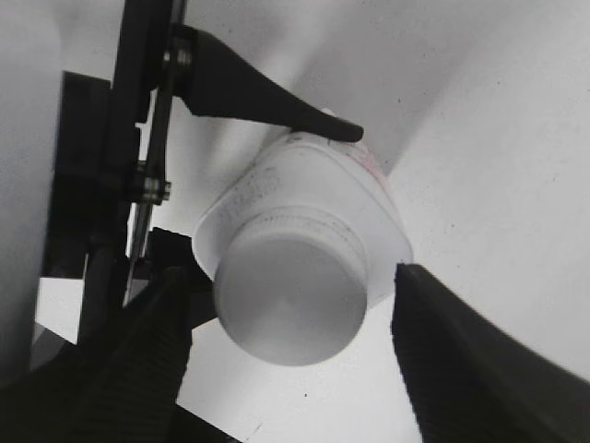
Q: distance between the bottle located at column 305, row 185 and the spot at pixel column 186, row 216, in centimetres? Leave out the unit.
13.7

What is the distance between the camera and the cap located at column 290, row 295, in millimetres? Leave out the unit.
117

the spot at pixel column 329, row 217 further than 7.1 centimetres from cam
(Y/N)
Y

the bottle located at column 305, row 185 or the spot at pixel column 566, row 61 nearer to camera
bottle located at column 305, row 185

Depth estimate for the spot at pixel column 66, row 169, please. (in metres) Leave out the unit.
0.124

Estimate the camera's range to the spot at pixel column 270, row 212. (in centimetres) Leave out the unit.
12.8

